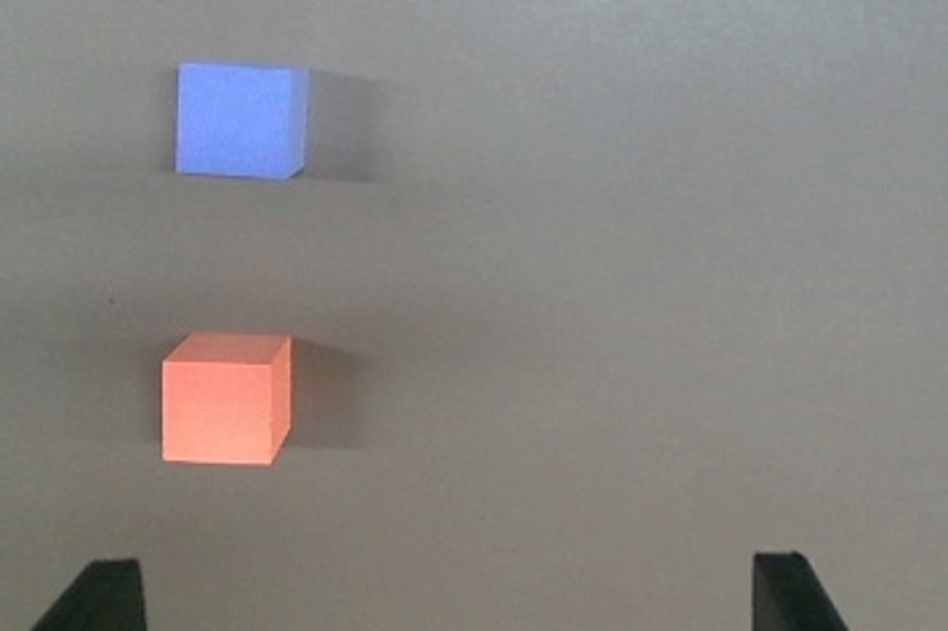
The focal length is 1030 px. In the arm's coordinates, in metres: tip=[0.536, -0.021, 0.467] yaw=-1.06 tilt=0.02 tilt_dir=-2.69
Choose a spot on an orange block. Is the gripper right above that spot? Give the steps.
Orange block: at (225, 379)
Going straight down, the gripper lands at: (493, 190)
Offset right in the picture: about -0.153 m
Offset up in the picture: about -0.099 m
Picture right, in the arm's axes = (cos(yaw), sin(yaw)) = (cos(-1.06), sin(-1.06)) = (0.489, -0.872)
Picture up, in the arm's axes = (-sin(yaw), cos(yaw)) = (0.872, 0.489)
Move = offset right * picture right + offset up * picture up = -0.153 * (0.489, -0.872) + (-0.099) * (0.872, 0.489) = (-0.161, 0.085) m
Target = tip + move = (0.536, -0.021) + (-0.161, 0.085) = (0.375, 0.064) m
Distance to move = sqrt((-0.161)^2 + 0.085^2) = 0.182 m
Lined up (within 0.02 m)? 0.182 >= 0.02, so no
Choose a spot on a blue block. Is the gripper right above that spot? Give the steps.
Blue block: at (240, 113)
Going straight down, the gripper lands at: (493, 190)
Offset right in the picture: about -0.135 m
Offset up in the picture: about 0.052 m
Picture right, in the arm's axes = (cos(yaw), sin(yaw)) = (cos(-1.06), sin(-1.06)) = (0.489, -0.872)
Picture up, in the arm's axes = (-sin(yaw), cos(yaw)) = (0.872, 0.489)
Move = offset right * picture right + offset up * picture up = -0.135 * (0.489, -0.872) + 0.052 * (0.872, 0.489) = (-0.021, 0.143) m
Target = tip + move = (0.536, -0.021) + (-0.021, 0.143) = (0.515, 0.122) m
Distance to move = sqrt((-0.021)^2 + 0.143^2) = 0.145 m
Lined up (within 0.02 m)? 0.145 >= 0.02, so no
